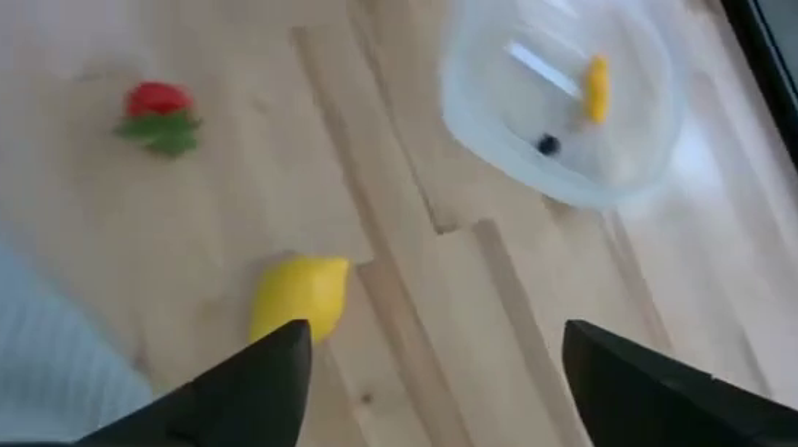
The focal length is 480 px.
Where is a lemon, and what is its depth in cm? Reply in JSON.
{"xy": [303, 296], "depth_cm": 23.5}
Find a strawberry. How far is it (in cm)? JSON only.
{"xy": [156, 108], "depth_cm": 23.9}
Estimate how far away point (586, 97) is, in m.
0.35
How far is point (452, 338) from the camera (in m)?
0.29
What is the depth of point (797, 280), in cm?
39.5
